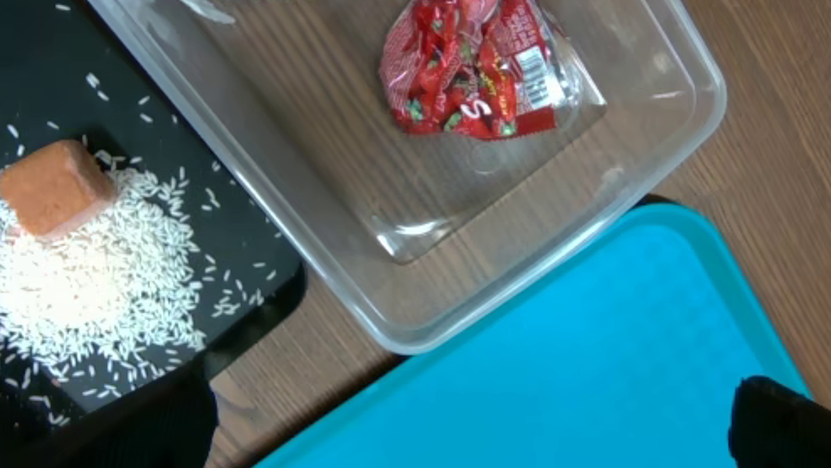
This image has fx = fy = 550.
Q1. From the tips of the fingers, how far is it to the black tray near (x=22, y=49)?
A1. 30.8 cm

